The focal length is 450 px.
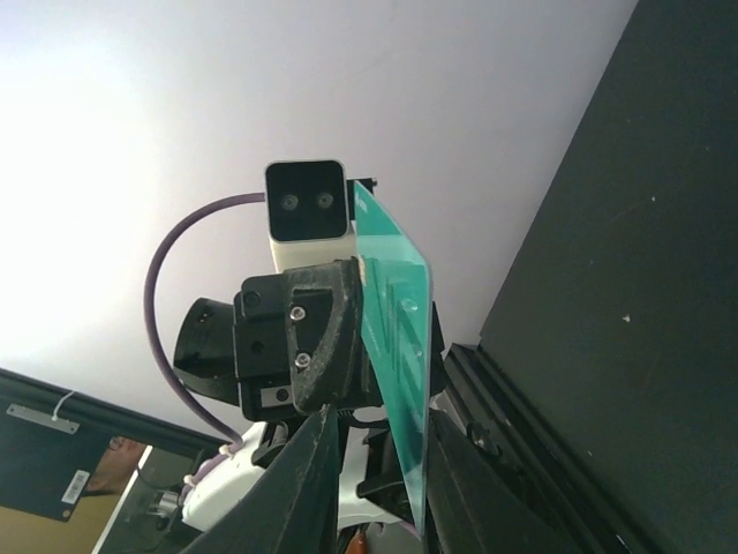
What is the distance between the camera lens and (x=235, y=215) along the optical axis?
62.9 centimetres

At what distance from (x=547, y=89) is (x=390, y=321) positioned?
0.646 metres

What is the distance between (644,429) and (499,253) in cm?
39.0

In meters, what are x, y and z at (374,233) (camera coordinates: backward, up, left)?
(-0.121, 0.012, -0.003)

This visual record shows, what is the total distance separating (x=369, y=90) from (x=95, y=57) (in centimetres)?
36.7

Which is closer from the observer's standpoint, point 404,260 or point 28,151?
point 404,260

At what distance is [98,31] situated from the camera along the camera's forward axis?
0.585 m

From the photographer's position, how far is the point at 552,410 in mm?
424

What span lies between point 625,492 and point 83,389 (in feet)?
2.368

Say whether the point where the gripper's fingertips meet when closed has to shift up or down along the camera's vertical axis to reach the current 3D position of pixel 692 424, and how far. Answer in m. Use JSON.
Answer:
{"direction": "down", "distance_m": 0.060}

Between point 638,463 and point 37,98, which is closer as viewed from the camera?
point 638,463

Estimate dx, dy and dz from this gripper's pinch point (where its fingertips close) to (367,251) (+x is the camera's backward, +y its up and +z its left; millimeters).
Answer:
(-38, 41, 2)

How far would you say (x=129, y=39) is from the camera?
589 millimetres

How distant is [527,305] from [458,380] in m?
0.158

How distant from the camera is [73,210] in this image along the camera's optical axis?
0.631m

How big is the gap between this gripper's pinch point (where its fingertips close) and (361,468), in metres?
0.320

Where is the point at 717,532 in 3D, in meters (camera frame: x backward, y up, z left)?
(-0.250, -0.142, -0.197)

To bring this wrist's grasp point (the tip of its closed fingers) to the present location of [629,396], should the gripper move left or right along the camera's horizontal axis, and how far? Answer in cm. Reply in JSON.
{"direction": "right", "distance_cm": 20.0}

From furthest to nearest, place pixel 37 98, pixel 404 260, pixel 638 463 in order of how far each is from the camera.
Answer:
pixel 37 98
pixel 638 463
pixel 404 260

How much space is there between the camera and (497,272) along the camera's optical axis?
687 mm

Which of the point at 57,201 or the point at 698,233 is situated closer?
the point at 698,233

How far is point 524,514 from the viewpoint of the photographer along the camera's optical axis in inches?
2.20

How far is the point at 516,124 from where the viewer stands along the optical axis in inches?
25.29

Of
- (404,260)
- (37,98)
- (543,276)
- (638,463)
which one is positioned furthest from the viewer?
(37,98)

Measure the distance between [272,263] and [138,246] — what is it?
196mm

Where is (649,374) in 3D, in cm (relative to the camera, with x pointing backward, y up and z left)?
(-33.2, -7.1, -21.2)

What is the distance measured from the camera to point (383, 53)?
613 mm
